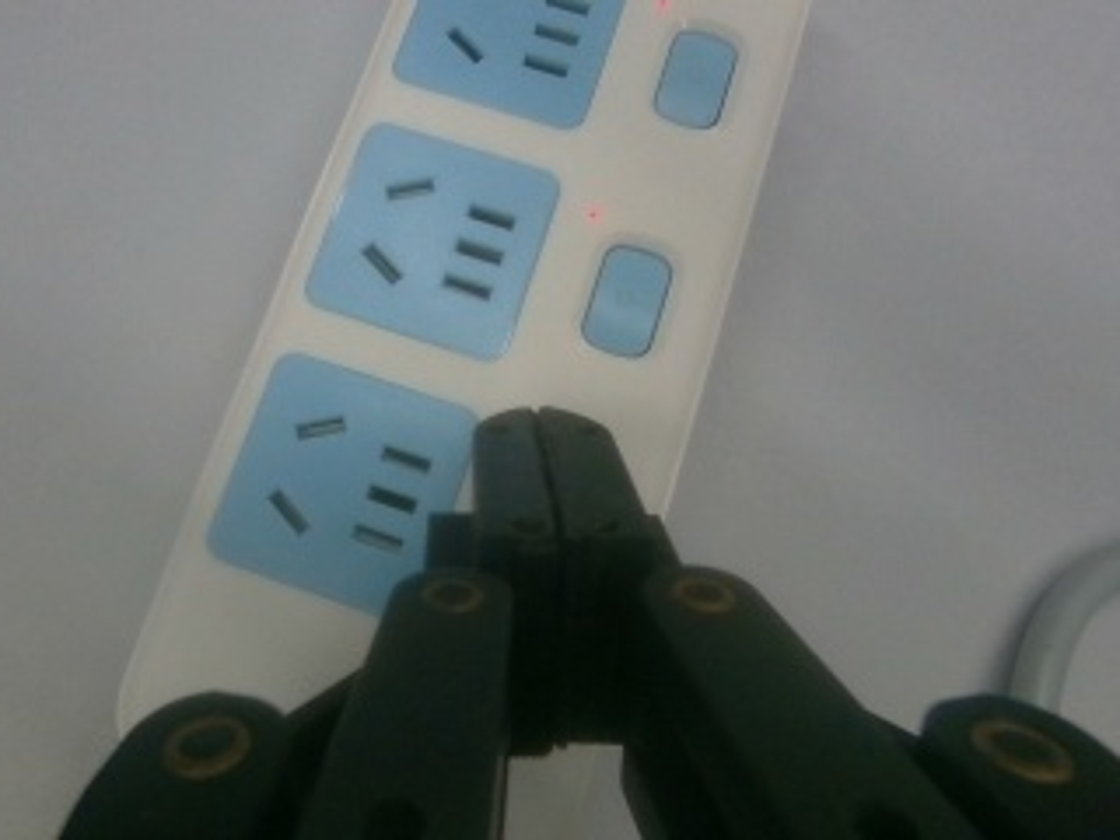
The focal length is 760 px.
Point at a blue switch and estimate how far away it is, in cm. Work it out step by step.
Location: (701, 54)
Edge pixels: (667, 70), (727, 90)
Apparent span = √((727 - 667)² + (90 - 70)²) = 63 px
Actual span ≈ 1.1 cm
Depth = focal length × actual span / apparent span = 760 × 1.1 / 63 = 13.3 cm
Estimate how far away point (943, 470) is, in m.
0.15
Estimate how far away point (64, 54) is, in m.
0.16
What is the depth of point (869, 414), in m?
0.15
